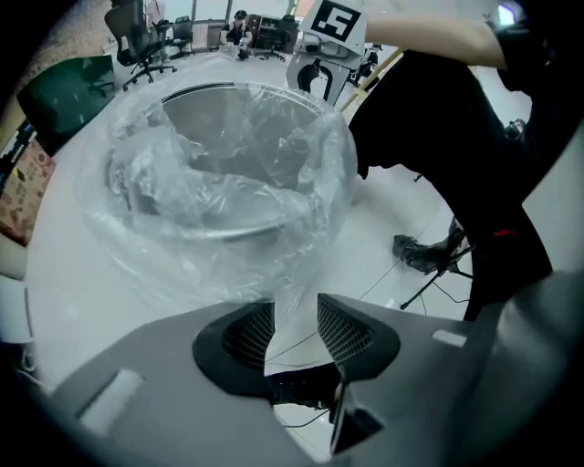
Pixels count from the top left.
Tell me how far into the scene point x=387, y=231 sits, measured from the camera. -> Close to 53.7 cm.
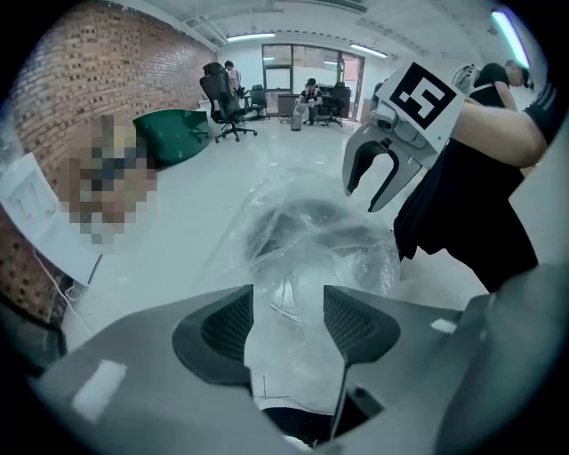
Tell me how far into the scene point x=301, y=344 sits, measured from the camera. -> Close to 32.3 cm.
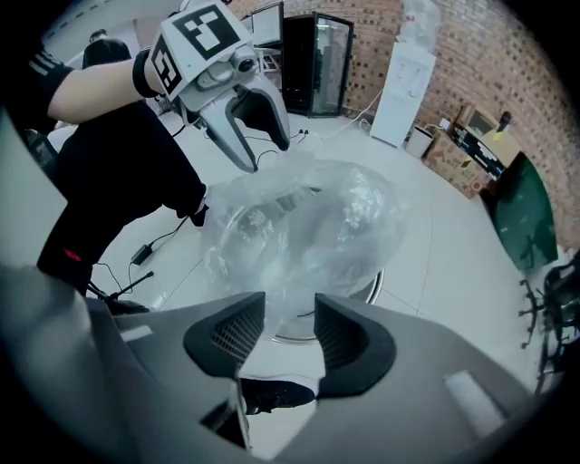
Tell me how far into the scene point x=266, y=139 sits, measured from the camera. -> Close to 93.8 cm.
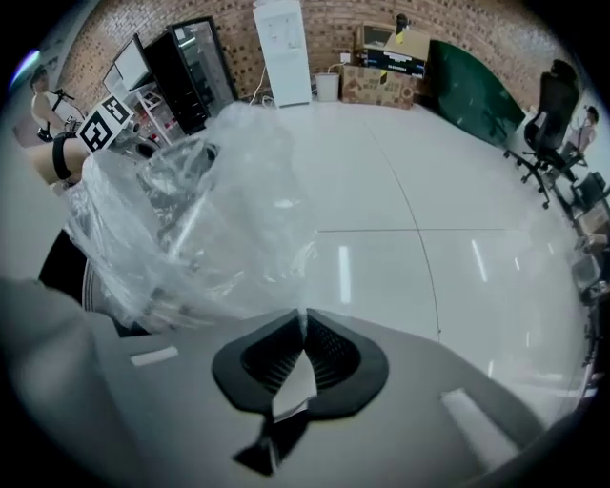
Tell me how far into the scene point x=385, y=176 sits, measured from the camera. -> Close to 45.3 cm.
